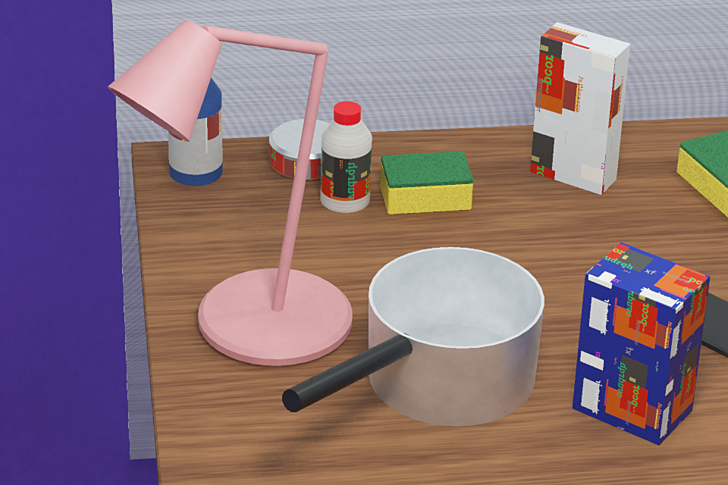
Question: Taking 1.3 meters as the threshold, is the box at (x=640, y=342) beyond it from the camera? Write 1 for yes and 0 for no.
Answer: 1

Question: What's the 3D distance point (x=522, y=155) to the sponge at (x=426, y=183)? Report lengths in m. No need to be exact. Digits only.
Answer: 0.2

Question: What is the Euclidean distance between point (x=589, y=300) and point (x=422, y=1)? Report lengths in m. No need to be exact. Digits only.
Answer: 0.8

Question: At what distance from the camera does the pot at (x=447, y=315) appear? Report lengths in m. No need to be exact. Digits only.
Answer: 2.3

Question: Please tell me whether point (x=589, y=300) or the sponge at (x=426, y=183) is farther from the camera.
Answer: sponge at (x=426, y=183)

